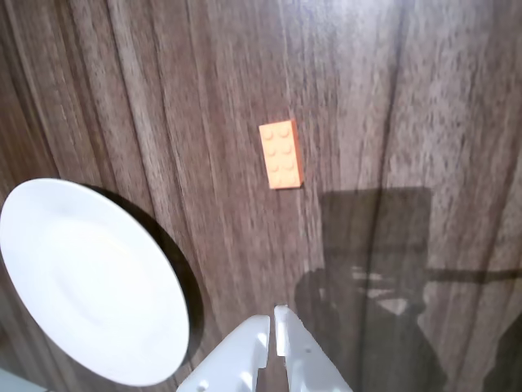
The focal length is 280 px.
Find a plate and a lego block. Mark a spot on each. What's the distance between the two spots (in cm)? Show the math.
Plate: at (90, 278), depth ≈ 25.8 cm
Lego block: at (281, 154), depth ≈ 15.1 cm
Offset in the image plane ≈ 18.1 cm
Depth offset = 25.8 − 15.1 = 10.7 cm
Distance = √(offset in the image plane² + depth offset²) = √(18.1² + 10.7²) = 21.0 cm
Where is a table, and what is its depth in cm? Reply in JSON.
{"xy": [457, 122], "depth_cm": 12.7}
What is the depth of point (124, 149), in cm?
20.5
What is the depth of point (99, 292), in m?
0.26
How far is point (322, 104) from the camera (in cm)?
14.5
